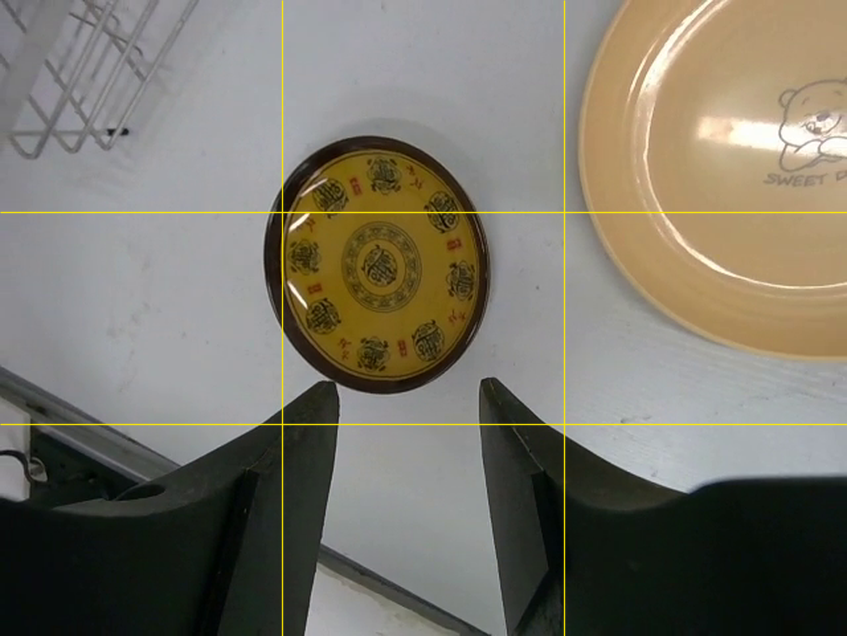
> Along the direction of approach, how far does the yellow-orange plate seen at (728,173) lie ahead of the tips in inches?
4.9
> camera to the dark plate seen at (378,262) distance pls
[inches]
12.5
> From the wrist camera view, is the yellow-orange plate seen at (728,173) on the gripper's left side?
No.
